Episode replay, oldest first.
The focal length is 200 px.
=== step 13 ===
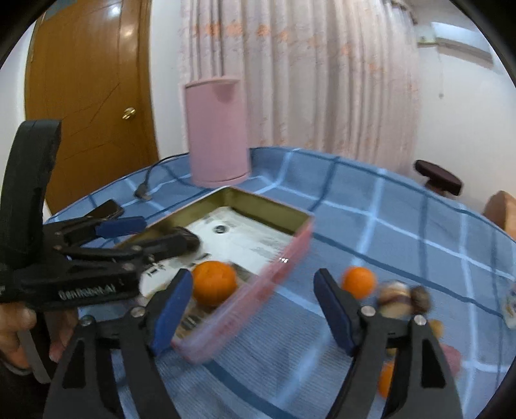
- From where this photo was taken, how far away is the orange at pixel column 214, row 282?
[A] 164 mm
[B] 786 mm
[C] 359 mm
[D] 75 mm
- [A] 164 mm
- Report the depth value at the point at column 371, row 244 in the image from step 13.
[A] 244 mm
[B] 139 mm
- [A] 244 mm
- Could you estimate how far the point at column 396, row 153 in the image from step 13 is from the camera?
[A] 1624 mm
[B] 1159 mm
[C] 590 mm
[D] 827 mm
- [A] 1624 mm
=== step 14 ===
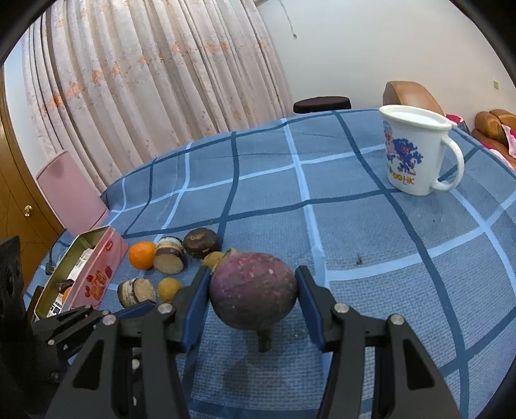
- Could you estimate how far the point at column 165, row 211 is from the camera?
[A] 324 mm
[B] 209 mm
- [A] 324 mm
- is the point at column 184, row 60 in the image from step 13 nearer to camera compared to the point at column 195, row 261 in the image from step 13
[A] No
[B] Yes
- [A] No
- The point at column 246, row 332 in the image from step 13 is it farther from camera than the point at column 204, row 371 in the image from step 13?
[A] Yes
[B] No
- [A] Yes
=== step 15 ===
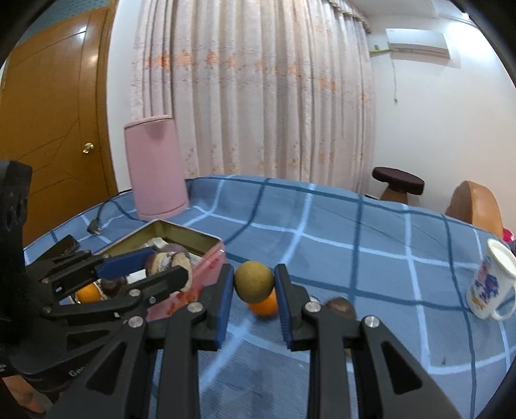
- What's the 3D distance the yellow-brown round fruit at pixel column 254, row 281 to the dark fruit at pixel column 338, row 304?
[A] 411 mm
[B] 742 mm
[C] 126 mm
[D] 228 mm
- [C] 126 mm
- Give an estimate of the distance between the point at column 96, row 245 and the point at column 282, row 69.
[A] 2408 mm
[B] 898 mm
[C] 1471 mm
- [C] 1471 mm
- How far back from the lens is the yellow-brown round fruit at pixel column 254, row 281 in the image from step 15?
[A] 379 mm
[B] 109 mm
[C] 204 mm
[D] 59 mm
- [B] 109 mm
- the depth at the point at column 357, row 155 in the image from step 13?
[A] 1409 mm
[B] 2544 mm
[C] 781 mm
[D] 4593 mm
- [A] 1409 mm
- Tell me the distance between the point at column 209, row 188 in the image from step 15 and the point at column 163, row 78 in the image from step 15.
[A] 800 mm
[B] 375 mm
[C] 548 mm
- [A] 800 mm
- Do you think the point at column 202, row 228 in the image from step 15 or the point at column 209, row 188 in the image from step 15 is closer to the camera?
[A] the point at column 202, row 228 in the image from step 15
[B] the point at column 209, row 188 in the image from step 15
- [A] the point at column 202, row 228 in the image from step 15
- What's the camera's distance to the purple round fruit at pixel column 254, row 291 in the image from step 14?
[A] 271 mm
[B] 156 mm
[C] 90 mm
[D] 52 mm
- [C] 90 mm
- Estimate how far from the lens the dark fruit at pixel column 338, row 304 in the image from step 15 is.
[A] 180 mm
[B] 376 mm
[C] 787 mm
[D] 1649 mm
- [A] 180 mm
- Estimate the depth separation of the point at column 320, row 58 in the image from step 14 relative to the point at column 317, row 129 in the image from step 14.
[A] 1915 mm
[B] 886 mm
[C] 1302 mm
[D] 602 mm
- [C] 1302 mm
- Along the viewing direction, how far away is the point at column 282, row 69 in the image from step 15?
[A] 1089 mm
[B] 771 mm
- [A] 1089 mm
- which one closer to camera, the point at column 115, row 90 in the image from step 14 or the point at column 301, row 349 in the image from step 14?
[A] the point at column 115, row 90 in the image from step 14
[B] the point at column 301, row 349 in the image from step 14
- [B] the point at column 301, row 349 in the image from step 14
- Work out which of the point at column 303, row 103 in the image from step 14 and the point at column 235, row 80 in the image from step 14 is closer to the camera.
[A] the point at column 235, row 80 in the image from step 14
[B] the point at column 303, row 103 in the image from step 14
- [A] the point at column 235, row 80 in the image from step 14
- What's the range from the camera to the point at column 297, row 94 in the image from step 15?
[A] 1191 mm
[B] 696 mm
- [A] 1191 mm
